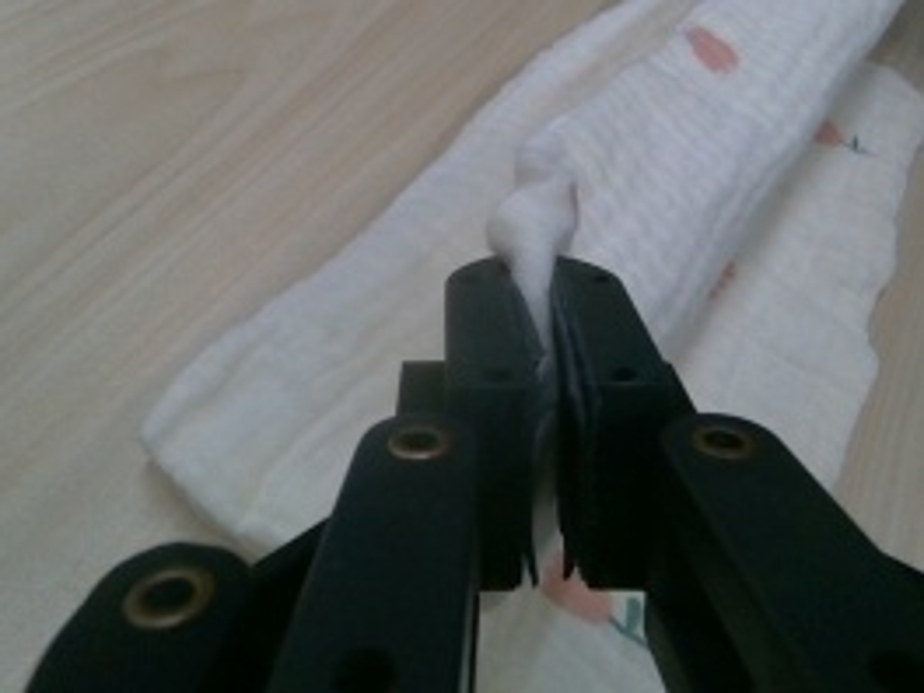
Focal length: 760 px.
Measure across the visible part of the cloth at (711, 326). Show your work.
True size ~ 13.8 cm
Edges: (504, 91), (834, 467)
Size in pixels = sqrt((834 - 504)**2 + (467 - 91)**2) = 500 px
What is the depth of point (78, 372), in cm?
15.9
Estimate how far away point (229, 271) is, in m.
0.18
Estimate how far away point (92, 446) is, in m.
0.15
